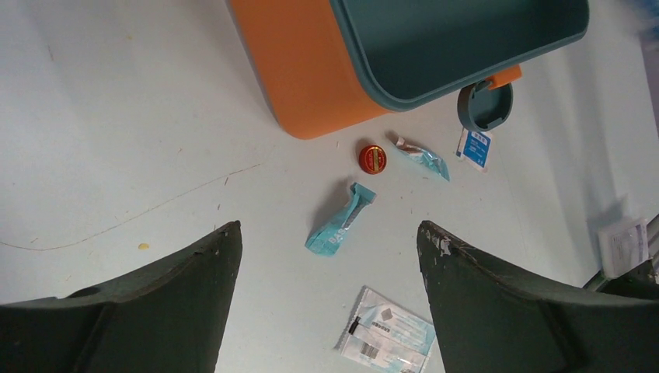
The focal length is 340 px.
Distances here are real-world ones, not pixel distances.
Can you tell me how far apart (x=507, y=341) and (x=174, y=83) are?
0.242 metres

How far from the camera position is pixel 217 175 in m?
0.243

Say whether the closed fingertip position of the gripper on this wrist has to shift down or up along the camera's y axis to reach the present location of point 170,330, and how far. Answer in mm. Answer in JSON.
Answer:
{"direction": "down", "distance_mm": 17}

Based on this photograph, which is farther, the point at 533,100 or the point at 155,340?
the point at 533,100

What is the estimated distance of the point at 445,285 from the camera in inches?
4.43

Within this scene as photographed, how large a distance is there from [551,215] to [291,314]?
37.0 centimetres

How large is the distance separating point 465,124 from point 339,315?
184mm

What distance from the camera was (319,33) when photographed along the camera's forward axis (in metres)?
0.163

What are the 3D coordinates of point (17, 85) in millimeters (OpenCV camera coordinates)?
(-183, -59, 193)

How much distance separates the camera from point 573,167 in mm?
466

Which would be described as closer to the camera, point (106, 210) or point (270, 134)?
point (106, 210)

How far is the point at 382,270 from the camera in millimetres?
308

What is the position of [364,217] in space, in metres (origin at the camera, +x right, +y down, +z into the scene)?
(0.029, 0.027, 0.301)

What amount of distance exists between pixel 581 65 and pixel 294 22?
19.74 inches

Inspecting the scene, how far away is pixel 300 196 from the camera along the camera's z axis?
0.273m

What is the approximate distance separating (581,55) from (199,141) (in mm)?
548

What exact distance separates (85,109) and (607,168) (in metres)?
0.654

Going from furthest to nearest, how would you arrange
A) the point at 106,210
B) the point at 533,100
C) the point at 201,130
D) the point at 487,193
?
the point at 533,100
the point at 487,193
the point at 201,130
the point at 106,210

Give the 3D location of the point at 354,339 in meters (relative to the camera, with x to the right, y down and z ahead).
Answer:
(0.020, 0.133, 0.290)

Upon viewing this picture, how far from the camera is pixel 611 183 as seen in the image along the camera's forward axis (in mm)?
515

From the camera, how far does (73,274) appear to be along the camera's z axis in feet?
0.663

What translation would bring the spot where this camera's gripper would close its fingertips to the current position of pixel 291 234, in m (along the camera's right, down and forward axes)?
(-0.031, 0.019, 0.119)

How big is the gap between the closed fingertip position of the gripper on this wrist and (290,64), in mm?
112

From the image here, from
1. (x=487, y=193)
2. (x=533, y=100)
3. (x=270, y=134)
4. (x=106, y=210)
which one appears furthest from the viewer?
(x=533, y=100)

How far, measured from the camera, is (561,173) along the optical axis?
45.1 cm

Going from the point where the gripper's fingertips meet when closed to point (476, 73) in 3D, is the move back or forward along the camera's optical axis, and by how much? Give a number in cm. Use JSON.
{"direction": "forward", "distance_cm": 3.2}

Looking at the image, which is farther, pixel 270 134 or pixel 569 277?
pixel 569 277
